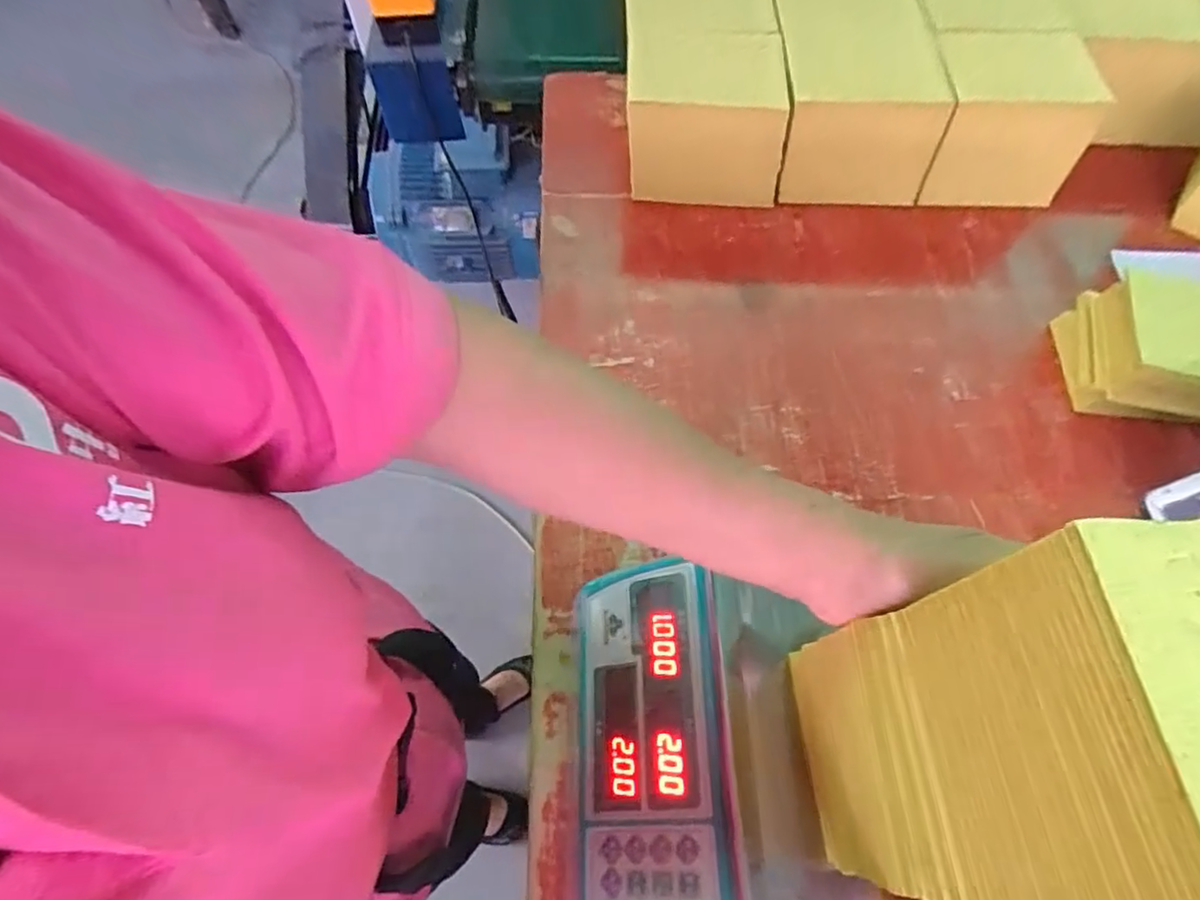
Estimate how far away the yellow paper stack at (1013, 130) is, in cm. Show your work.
Opposite edges: (1073, 33), (918, 204)
Actual size ≈ 26.2 cm
Size in the image = √((1073 − 918)² + (204 − 33)²) = 231 px
Focal length ≈ 620 px
Depth = focal length × actual size / size in the image = 620 × 26.2 / 231 = 70.3 cm
